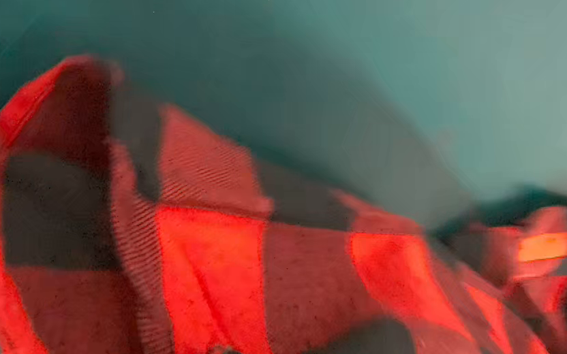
- What's the camera's distance to pixel <137, 5>? [centimeters] Just the number.
= 13.3
- Pixel <420, 100> vs pixel <190, 98>, which is nearer the lens?
= pixel <190, 98>
- Which of pixel <473, 73> and pixel <315, 164> is at the front, depth-wise?
= pixel <315, 164>
- In this picture, how far from the camera is pixel <480, 92>? [centimeters] Just the number.
= 23.5
- Range to pixel <533, 30>? [centimeters] Just the number.
= 23.8
